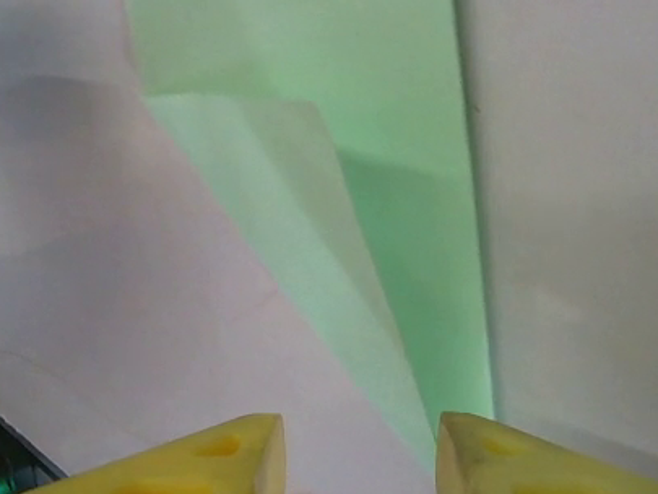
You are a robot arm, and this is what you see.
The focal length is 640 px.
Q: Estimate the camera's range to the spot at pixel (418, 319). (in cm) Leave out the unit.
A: 12.8
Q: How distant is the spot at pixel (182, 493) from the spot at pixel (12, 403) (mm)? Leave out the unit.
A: 299
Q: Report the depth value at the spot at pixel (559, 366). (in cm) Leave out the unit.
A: 10.9
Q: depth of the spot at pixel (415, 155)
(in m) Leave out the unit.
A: 0.116
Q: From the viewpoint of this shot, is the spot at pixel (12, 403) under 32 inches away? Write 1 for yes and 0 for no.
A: 1
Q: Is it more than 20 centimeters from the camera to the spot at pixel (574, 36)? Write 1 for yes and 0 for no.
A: 0
